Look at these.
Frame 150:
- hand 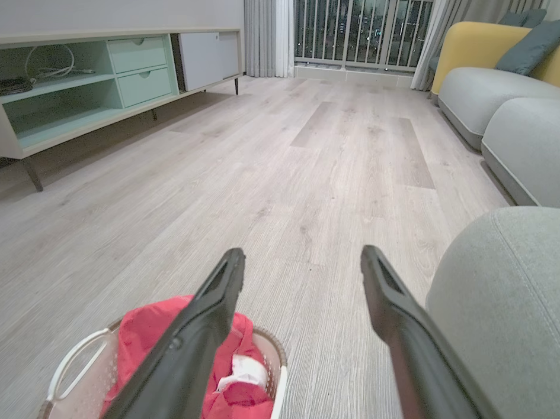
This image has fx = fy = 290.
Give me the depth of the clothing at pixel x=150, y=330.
51.3 cm, roughly.
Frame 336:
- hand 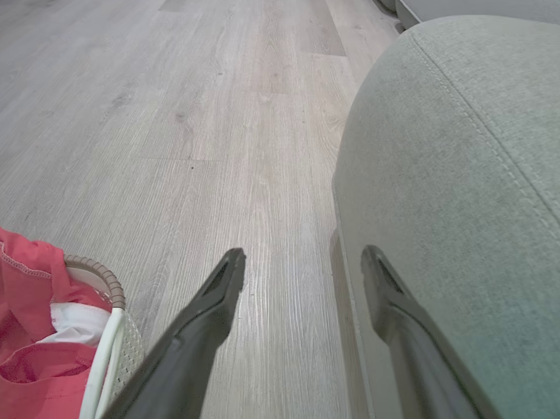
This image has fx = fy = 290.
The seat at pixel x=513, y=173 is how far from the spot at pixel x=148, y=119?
Best guess: 77.3 cm.
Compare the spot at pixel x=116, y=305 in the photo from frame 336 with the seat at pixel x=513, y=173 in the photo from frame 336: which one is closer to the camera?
Should be the seat at pixel x=513, y=173 in the photo from frame 336.
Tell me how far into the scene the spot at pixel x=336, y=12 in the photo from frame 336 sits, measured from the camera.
Estimated at 141.6 cm.
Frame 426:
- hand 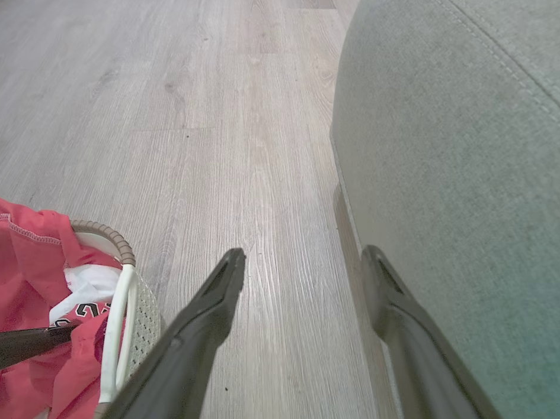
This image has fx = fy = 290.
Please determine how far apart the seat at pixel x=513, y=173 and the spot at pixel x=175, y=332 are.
Estimated: 16.5 cm.
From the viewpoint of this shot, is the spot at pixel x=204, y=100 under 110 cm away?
yes
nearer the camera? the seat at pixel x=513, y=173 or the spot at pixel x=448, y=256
The seat at pixel x=513, y=173 is in front.
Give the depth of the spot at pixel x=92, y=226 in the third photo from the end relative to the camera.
It's roughly 99.2 cm from the lens.
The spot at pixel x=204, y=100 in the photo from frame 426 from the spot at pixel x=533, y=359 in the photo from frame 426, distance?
They're about 73.0 cm apart.
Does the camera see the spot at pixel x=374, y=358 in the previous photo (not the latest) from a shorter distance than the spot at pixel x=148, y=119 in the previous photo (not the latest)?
yes
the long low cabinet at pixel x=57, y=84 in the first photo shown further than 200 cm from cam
no
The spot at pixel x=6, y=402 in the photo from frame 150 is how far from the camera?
It's roughly 53.6 cm from the lens.
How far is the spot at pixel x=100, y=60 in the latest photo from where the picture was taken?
I'd estimate 82.0 cm.
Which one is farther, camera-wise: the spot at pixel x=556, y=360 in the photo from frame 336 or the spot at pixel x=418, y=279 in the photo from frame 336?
The spot at pixel x=418, y=279 in the photo from frame 336, I'd say.
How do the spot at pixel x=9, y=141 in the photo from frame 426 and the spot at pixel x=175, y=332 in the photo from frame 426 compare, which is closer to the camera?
That's the spot at pixel x=175, y=332 in the photo from frame 426.
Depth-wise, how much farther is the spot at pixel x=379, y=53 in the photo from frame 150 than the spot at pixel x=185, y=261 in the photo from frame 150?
Something like 294.9 cm.
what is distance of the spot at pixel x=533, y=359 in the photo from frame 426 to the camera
I'd estimate 12.5 cm.
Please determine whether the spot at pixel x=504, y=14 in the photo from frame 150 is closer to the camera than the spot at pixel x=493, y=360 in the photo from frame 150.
no
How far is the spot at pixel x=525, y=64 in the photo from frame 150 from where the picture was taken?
It's roughly 199.3 cm from the lens.
